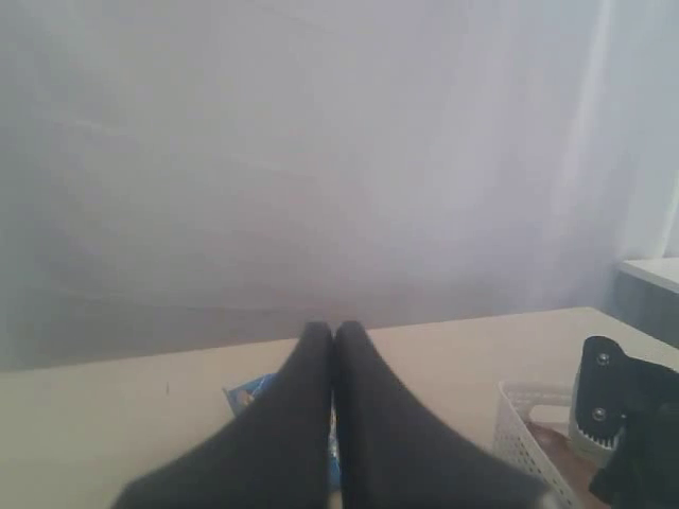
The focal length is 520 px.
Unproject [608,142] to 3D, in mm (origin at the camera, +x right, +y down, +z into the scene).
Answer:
(573, -187, 1117)

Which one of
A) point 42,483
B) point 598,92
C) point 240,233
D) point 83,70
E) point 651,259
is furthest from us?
point 651,259

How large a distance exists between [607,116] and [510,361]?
60.6 centimetres

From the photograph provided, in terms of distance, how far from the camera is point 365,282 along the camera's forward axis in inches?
39.42

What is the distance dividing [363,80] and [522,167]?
399 mm

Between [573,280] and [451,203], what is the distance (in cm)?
43.6

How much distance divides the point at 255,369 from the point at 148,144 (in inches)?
14.22

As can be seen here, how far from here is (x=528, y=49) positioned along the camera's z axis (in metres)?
0.952

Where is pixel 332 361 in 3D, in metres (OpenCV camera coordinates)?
(-0.001, 0.024, 0.097)

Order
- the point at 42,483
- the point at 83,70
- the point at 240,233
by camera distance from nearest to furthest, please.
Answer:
the point at 42,483 < the point at 83,70 < the point at 240,233

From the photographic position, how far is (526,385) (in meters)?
0.521

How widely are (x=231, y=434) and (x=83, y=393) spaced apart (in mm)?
592

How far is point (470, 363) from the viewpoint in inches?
29.77

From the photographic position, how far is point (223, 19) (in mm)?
748

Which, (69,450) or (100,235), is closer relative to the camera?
(69,450)

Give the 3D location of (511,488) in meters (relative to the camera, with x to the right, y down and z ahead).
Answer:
(0.018, 0.027, 0.055)

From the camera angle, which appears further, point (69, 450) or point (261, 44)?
point (261, 44)

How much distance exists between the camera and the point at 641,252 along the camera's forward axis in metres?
1.311

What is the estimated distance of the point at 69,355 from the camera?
2.707 ft

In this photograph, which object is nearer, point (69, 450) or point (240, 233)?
point (69, 450)

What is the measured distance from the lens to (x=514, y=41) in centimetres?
93.5

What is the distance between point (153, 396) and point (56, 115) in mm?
402

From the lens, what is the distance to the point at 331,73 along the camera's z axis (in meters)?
0.835
